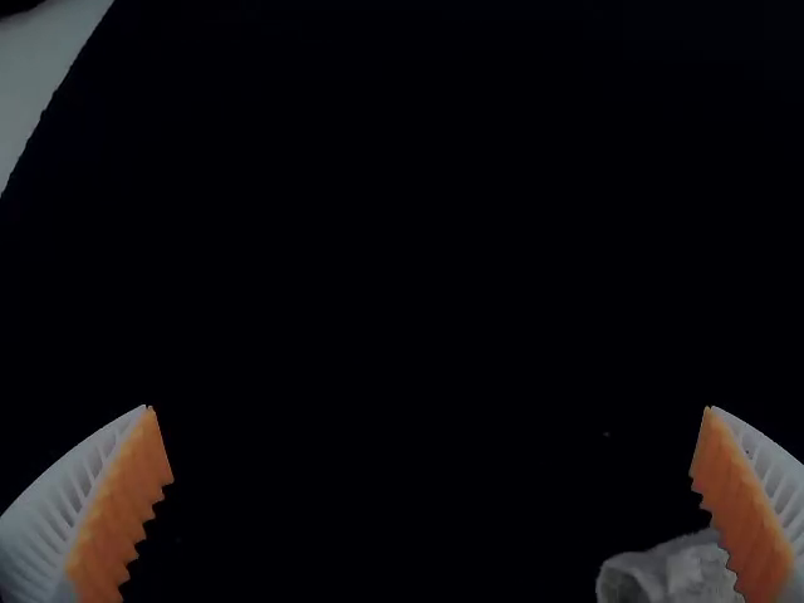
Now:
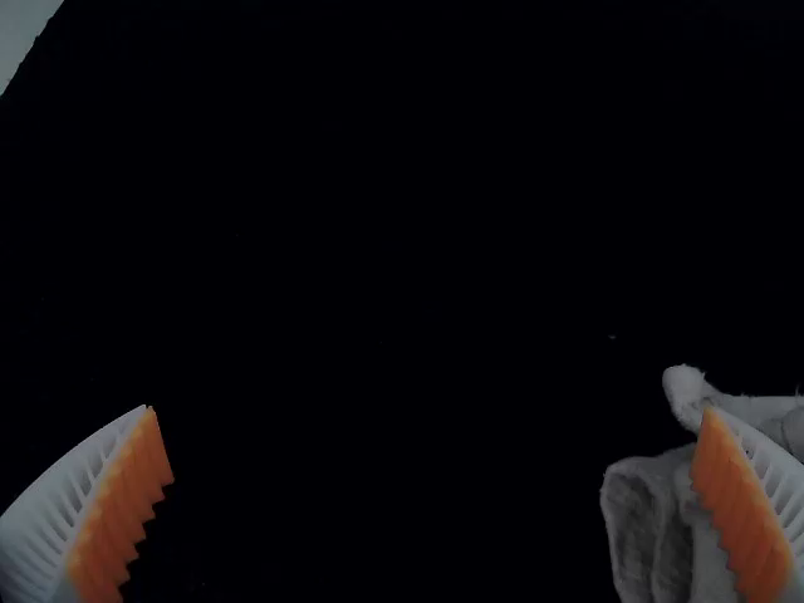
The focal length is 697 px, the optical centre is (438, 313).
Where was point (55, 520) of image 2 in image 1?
on the gripper
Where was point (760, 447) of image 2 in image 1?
on the gripper
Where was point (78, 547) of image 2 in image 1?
on the gripper
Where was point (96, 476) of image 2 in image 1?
on the gripper
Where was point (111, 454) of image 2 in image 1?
on the gripper
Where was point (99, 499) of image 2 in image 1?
on the gripper
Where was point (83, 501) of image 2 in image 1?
on the gripper
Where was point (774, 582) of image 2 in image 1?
on the gripper
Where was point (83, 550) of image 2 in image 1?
on the gripper
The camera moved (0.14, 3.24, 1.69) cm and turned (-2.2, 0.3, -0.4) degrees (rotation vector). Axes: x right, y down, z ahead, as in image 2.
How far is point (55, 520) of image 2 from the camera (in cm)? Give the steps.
Match in image 1: it moves with the camera, so can't triangulate
Depth by eye: about 8.6 cm
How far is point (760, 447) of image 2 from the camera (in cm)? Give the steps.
Match in image 1: it moves with the camera, so can't triangulate
Depth by eye: about 10.5 cm
